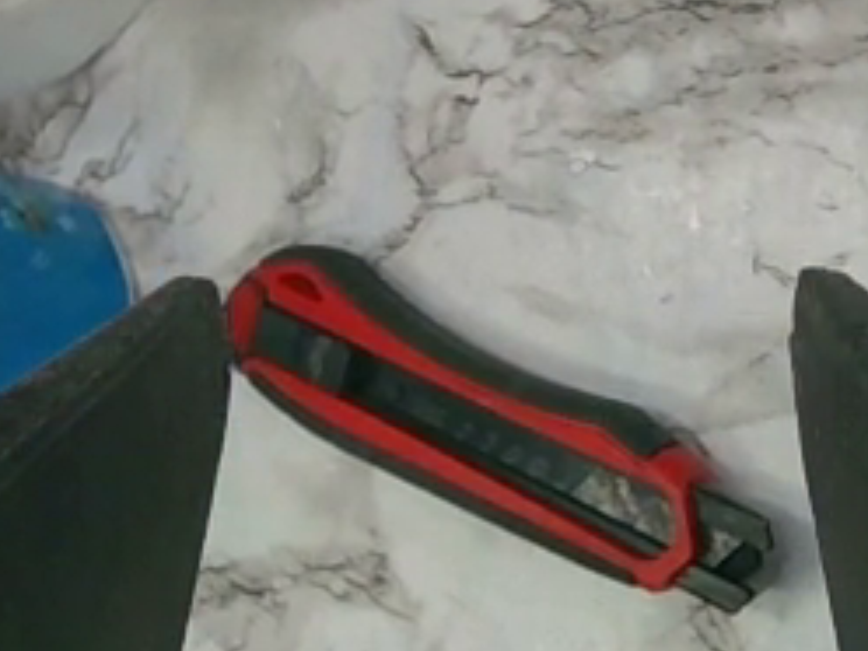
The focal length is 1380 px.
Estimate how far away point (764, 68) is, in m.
0.29
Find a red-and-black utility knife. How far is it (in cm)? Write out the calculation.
Position in the image: (575, 470)
Edge pixels: (459, 506), (529, 376)
Size in the image = √((529 - 459)² + (506 - 376)²) = 148 px
Physical size ≈ 3.1 cm
Distance from the camera = focal length × physical size / size in the image = 1380 × 3.1 / 148 = 28.9 cm
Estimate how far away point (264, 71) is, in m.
0.38
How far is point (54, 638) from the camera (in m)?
0.10
